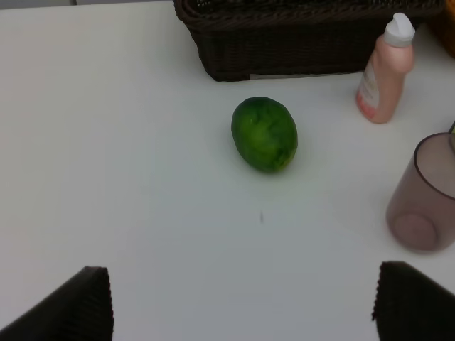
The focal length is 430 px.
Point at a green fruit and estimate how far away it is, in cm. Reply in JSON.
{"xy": [265, 133], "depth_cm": 42.0}
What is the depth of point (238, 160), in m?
0.464
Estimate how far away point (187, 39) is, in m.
0.590
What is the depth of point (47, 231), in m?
0.408
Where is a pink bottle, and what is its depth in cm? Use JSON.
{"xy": [384, 74], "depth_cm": 44.2}
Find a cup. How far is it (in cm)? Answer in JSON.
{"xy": [425, 195], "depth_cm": 33.5}
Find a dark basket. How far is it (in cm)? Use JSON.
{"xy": [298, 42], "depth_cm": 48.6}
